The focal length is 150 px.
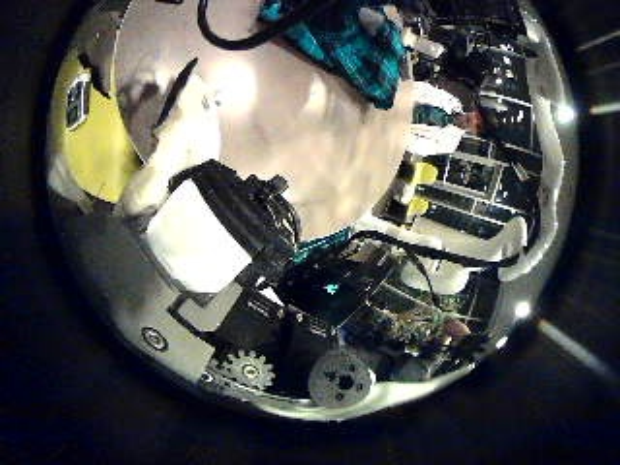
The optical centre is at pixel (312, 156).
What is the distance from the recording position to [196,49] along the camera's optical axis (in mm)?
100

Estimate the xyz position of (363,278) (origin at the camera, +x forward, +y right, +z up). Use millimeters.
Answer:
(355, 158, -377)

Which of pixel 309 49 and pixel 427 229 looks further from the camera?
pixel 427 229

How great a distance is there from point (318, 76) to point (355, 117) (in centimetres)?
12.0

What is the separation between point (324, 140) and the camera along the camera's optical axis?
0.24 metres

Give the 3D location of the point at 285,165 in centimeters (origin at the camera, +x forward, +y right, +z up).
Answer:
(20.1, -3.7, -1.2)

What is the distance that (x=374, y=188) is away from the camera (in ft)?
1.40

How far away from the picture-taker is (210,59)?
11.2cm

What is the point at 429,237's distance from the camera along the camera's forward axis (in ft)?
1.14

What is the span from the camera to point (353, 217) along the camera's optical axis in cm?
37.1

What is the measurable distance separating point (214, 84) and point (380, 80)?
254mm

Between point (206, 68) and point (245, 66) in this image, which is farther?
point (245, 66)

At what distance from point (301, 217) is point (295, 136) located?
139mm

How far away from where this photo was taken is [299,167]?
21.8 centimetres

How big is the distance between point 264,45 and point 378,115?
0.32 metres

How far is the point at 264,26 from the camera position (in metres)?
0.13

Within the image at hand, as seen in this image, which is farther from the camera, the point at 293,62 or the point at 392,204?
the point at 392,204

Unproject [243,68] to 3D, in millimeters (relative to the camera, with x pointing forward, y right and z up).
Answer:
(137, -76, 97)

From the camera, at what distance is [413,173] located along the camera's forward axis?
2.64 metres

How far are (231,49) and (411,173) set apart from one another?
3.38m

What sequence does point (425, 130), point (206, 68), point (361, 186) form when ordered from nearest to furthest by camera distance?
point (206, 68) → point (361, 186) → point (425, 130)

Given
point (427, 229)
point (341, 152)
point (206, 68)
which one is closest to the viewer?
point (206, 68)

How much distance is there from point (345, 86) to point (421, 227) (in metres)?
4.26
